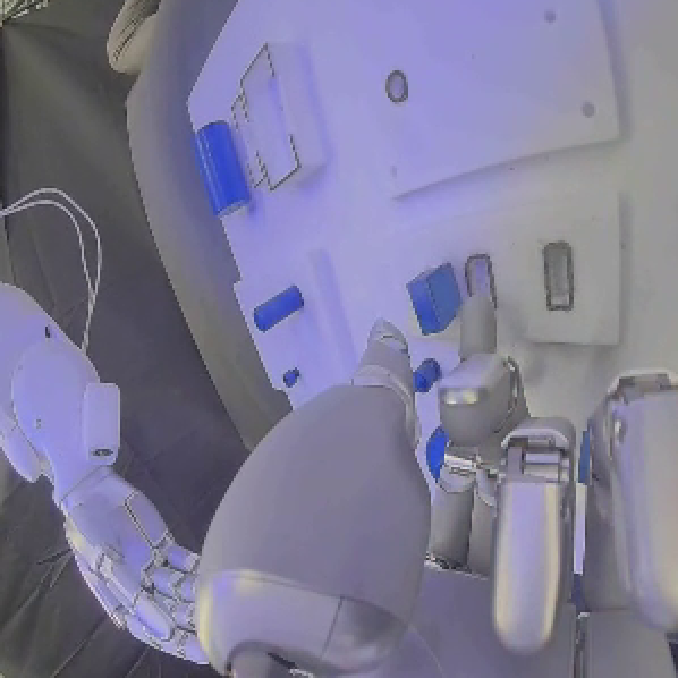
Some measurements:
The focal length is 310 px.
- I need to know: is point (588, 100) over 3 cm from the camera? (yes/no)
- Yes.
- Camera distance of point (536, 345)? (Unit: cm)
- About 13 cm.
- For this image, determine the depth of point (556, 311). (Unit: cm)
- About 11 cm.
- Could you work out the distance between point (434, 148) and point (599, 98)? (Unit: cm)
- About 7 cm.
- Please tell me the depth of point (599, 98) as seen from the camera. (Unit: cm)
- About 7 cm.
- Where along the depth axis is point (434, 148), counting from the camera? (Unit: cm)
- About 13 cm.
